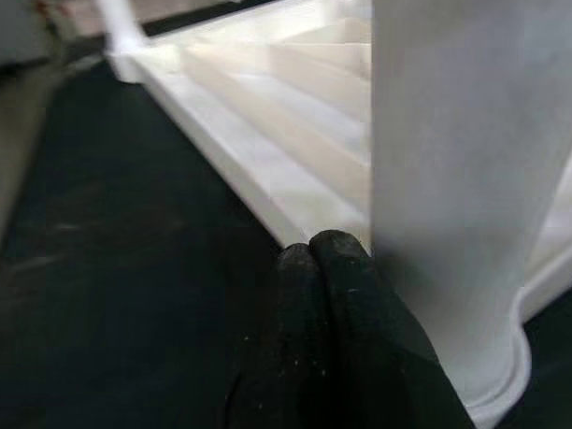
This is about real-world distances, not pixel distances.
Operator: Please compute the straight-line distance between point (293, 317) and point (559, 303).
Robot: Roughly 14.2 cm
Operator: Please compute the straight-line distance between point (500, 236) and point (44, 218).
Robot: Roughly 29.8 cm
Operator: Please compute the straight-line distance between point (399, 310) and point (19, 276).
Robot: Roughly 25.4 cm
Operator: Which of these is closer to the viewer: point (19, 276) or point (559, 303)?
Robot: Point (559, 303)
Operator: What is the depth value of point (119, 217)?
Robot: Roughly 26.6 cm
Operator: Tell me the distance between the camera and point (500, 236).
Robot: Roughly 7.4 cm
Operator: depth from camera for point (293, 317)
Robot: Roughly 6.5 cm
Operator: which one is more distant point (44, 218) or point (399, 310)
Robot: Point (44, 218)
